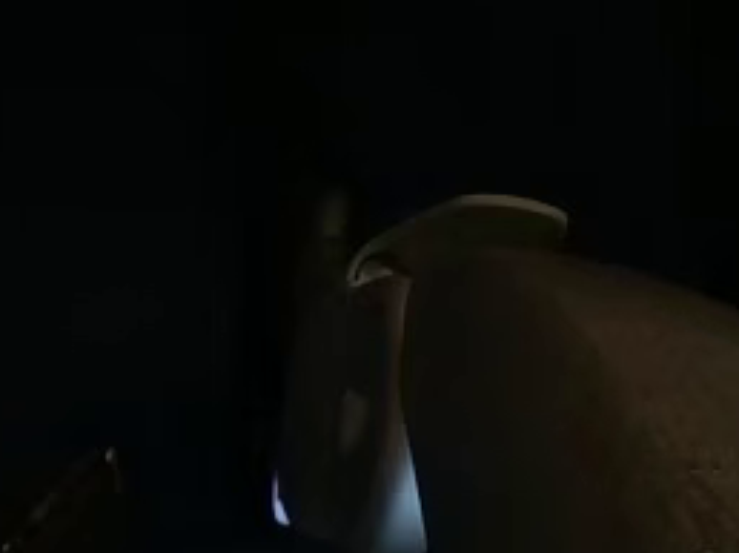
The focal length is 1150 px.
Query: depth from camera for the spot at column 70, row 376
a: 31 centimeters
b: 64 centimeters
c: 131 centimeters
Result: b
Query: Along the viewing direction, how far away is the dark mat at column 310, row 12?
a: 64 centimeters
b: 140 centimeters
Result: a
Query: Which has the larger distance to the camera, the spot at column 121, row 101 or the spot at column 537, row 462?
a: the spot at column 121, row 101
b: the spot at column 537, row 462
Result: a
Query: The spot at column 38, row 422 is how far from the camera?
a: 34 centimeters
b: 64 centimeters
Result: b
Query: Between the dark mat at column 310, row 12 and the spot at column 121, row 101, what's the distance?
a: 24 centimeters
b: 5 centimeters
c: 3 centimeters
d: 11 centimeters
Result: d
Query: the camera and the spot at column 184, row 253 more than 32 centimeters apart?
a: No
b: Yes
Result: b
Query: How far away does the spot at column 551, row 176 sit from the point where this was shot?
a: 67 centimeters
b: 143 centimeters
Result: a
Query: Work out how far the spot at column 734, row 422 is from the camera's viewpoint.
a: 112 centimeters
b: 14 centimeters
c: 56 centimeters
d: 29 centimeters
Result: b
